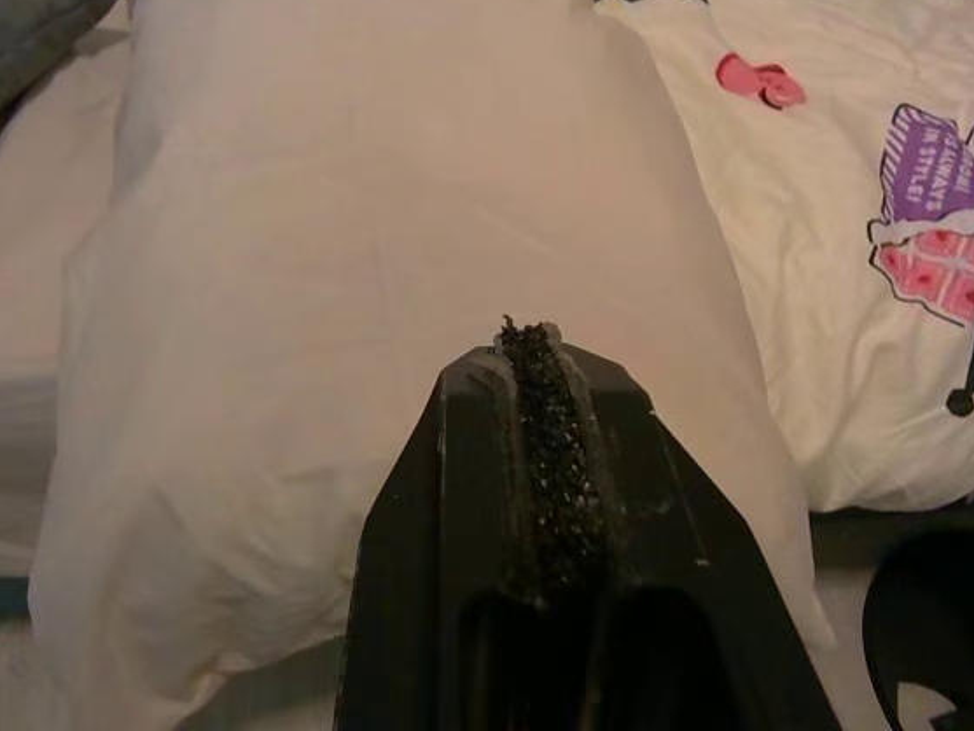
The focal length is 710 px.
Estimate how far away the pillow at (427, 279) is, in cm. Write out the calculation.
Actual span ≈ 34.6 cm
Edge pixels: (66, 328), (723, 240)
Span in pixels = √((723 − 66)² + (328 − 240)²) = 663 px
Depth = focal length × actual span / span in pixels = 710 × 34.6 / 663 = 37.1 cm
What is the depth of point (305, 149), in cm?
35.0
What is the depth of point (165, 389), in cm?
31.0
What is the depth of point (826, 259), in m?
0.463
